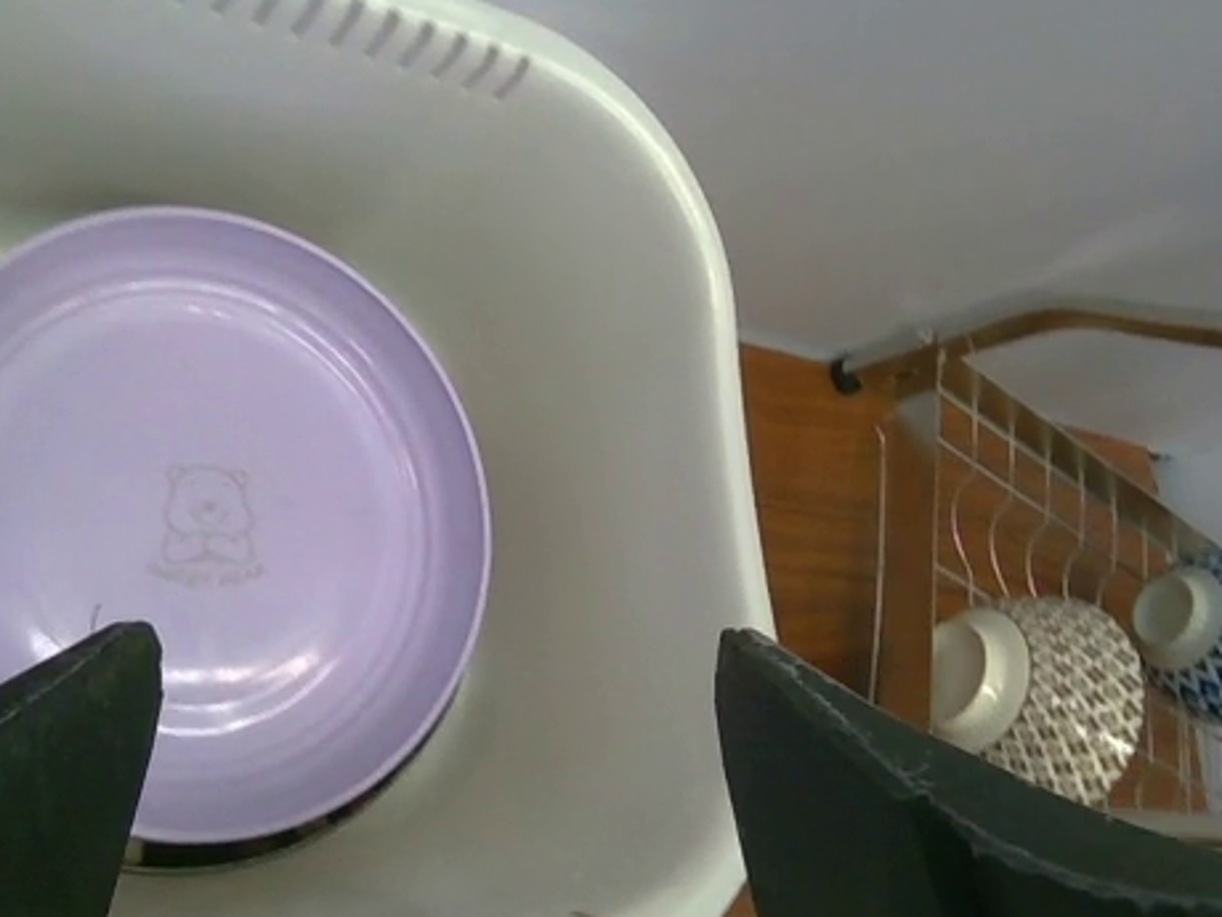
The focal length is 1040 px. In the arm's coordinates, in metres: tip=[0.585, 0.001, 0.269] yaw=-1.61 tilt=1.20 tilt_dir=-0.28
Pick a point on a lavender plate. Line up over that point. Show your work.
Lavender plate: at (171, 423)
Going straight down, the gripper lands at: (105, 713)
Error right in the image: about 0.011 m
Error up in the image: about 0.094 m
Image right, in the arm's axes = (cos(yaw), sin(yaw)) = (cos(-1.61), sin(-1.61)) = (-0.039, -0.999)
Image up, in the arm's axes = (-sin(yaw), cos(yaw)) = (0.999, -0.039)
Move = error right * image right + error up * image up = 0.011 * (-0.039, -0.999) + 0.094 * (0.999, -0.039) = (0.093, -0.015) m
Goal = tip + move = (0.585, 0.001) + (0.093, -0.015) = (0.678, -0.014) m
Length of the move = sqrt(0.093^2 + (-0.015)^2) = 0.094 m
Already lined up (within 0.02 m)? 0.094 >= 0.02, so no
